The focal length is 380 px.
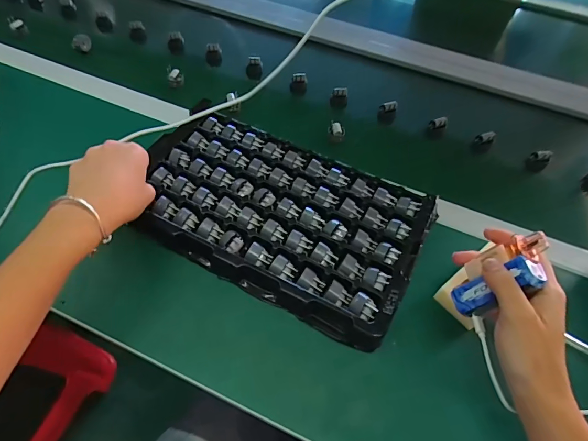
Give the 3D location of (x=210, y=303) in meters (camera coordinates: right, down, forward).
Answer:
(-0.098, 0.097, 0.438)

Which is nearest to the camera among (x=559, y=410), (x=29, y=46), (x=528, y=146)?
(x=559, y=410)

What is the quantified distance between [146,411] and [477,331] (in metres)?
0.914

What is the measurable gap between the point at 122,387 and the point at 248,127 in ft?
2.689

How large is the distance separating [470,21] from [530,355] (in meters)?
1.031

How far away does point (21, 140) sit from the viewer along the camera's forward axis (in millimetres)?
542

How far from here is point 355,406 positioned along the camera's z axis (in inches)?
14.36

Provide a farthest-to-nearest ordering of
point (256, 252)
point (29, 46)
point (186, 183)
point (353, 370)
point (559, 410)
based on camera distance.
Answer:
point (29, 46) → point (186, 183) → point (256, 252) → point (353, 370) → point (559, 410)

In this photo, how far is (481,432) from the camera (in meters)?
0.358

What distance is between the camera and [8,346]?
291 mm

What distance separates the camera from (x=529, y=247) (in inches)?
12.92

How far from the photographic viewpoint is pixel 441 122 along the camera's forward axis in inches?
23.05

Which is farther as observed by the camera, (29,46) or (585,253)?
(29,46)

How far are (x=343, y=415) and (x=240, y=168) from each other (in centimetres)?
30.9

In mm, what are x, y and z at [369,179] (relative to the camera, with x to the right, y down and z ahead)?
(100, -55, 498)

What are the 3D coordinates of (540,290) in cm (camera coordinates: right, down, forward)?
(20.6, 5.9, 31.5)

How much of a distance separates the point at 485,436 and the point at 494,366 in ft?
0.268

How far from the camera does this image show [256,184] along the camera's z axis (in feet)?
1.564

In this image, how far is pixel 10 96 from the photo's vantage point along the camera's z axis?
58.6cm

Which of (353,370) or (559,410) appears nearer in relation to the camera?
(559,410)

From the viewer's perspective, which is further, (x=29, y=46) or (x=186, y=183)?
(x=29, y=46)

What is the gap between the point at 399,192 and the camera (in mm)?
480

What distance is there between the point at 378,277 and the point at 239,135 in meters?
0.280
